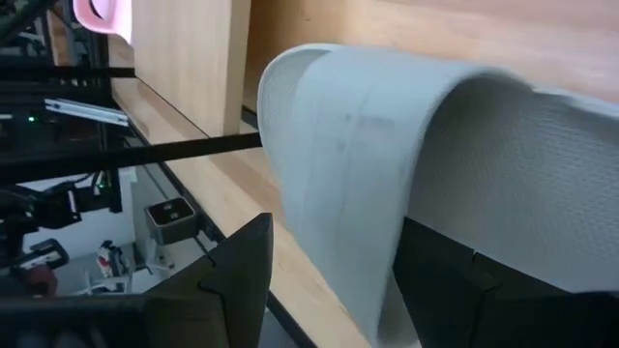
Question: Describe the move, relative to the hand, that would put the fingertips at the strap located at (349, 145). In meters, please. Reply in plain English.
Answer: The move is 0.00 meters right, 0.03 meters up and 0.00 meters back.

